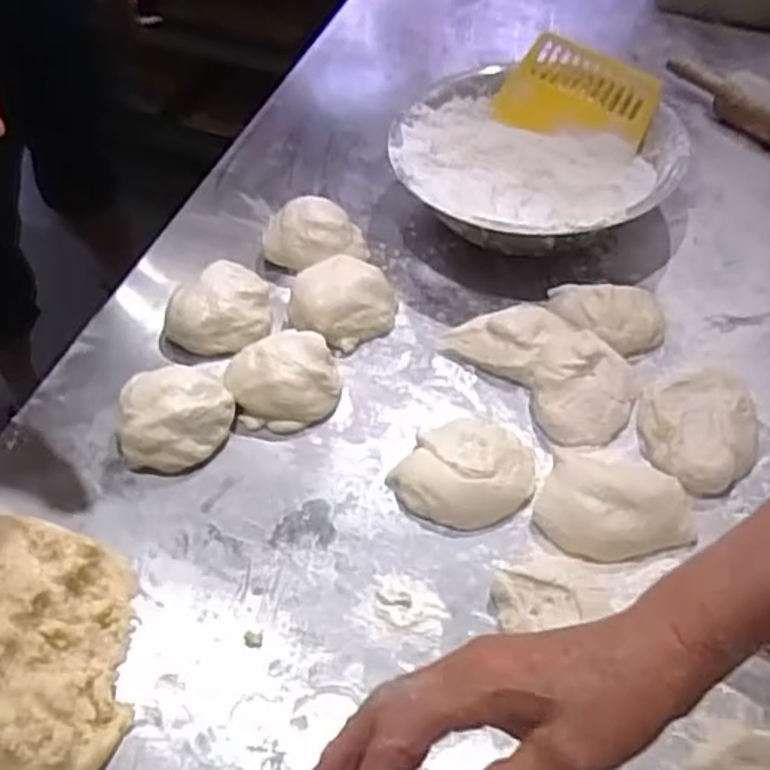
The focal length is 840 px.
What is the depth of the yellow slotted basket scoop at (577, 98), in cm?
89.6
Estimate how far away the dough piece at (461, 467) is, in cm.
65.8
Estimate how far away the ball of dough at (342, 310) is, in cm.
78.0
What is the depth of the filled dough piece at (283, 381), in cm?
71.7
